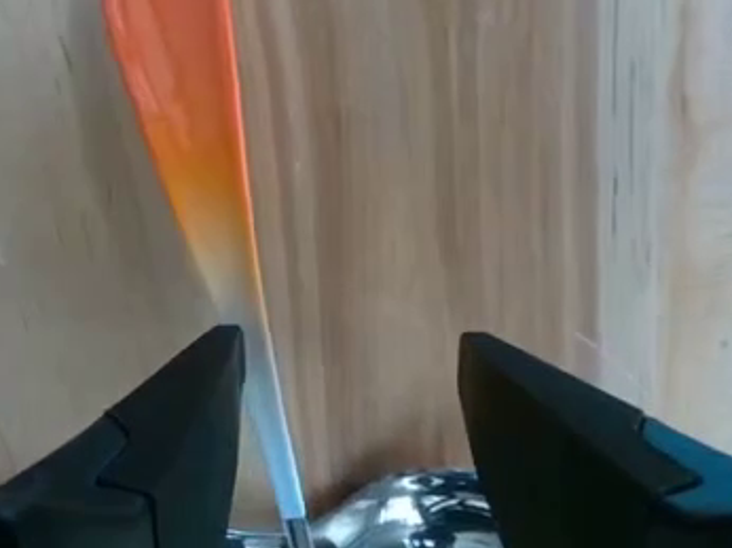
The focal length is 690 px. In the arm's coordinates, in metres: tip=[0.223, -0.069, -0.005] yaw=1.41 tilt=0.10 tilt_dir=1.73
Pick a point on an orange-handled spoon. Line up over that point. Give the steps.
Orange-handled spoon: pixel (197, 176)
Spot straight below the gripper: (355, 325)
Gap right in the picture ≈ -0.026 m
Gap up in the picture ≈ 0.027 m
Picture right, in the arm's axes = (cos(yaw), sin(yaw)) = (cos(1.41), sin(1.41)) = (0.160, 0.987)
Picture up, in the arm's axes = (-sin(yaw), cos(yaw)) = (-0.987, 0.160)
Move = gap right · picture right + gap up · picture up = -0.026 · (0.160, 0.987) + 0.027 · (-0.987, 0.160) = (-0.031, -0.021) m
Goal = tip + move = (0.223, -0.069) + (-0.031, -0.021) = (0.192, -0.090) m
Length of the move = √((-0.031)² + (-0.021)²) = 0.037 m
Lined up to begin with (within 0.02 m)? 0.037 ≥ 0.02, so no
